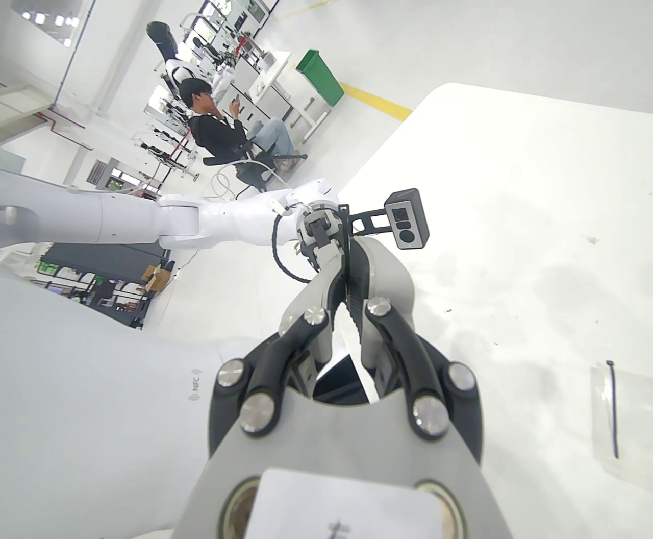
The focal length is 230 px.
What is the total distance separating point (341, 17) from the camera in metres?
3.325

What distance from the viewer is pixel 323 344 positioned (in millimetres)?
85

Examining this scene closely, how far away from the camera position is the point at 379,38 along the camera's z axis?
2434 millimetres

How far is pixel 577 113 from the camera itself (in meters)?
0.375

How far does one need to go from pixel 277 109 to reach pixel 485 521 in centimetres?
384.2

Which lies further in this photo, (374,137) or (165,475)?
(374,137)

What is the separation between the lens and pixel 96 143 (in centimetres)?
462.9

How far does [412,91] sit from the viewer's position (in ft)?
5.728

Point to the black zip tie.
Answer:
(346, 234)

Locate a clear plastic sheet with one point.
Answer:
(627, 435)

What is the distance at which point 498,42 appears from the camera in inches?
55.95

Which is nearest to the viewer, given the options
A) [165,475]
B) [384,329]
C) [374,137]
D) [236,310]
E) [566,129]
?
[384,329]

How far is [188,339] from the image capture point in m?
2.553

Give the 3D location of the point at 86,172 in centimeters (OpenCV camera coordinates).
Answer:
(-531.2, -161.4, 465.1)

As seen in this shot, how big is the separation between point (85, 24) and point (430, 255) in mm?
7175

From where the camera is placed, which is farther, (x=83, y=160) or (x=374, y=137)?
(x=83, y=160)

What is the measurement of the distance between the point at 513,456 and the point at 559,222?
31.6 centimetres

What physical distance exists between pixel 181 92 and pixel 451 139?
91.52 inches

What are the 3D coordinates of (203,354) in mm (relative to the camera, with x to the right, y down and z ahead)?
(-213, 153, 339)
